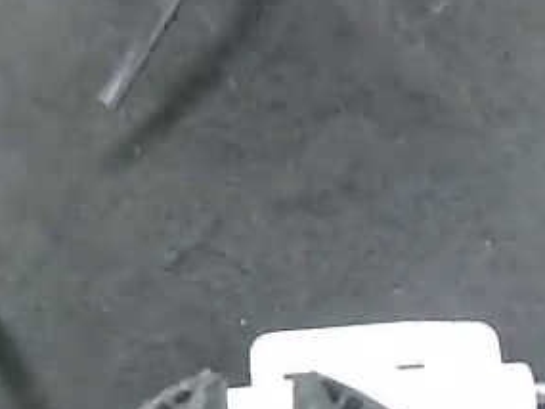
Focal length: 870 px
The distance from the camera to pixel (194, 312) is 18.3 cm.
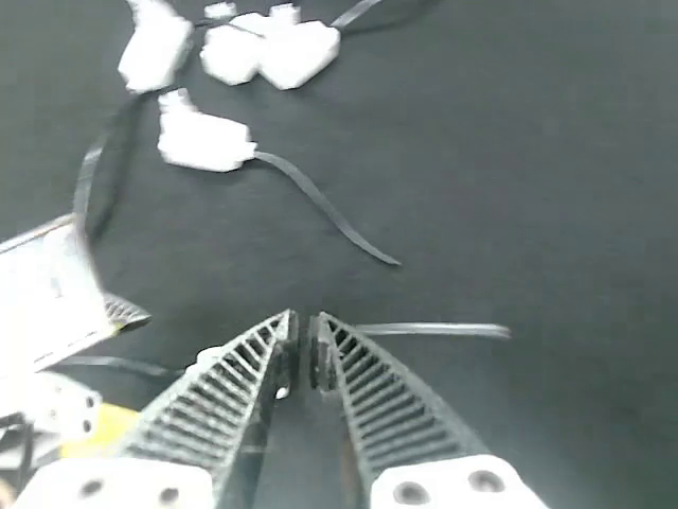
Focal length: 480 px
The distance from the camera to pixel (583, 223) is 31.5 cm.
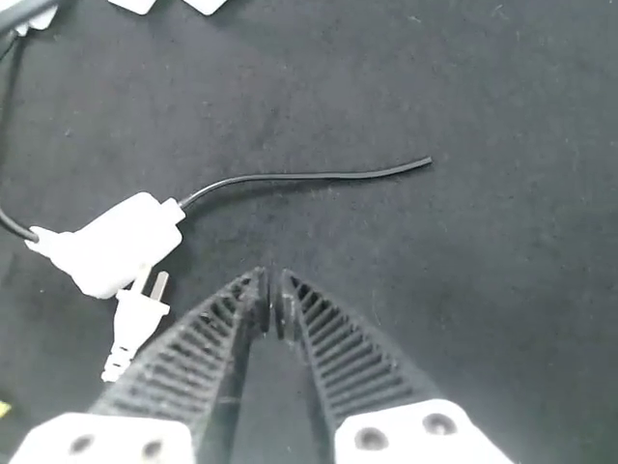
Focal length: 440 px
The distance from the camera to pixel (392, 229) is 21.8 cm.
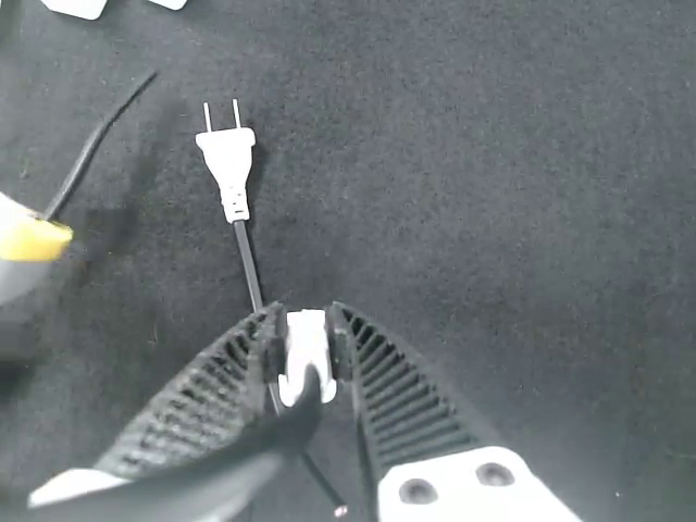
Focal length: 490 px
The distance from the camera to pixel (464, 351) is 18.9 cm.
